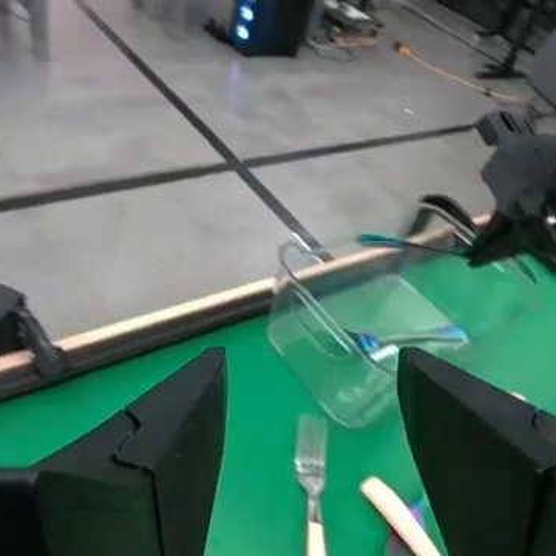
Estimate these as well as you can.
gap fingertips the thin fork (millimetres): 367
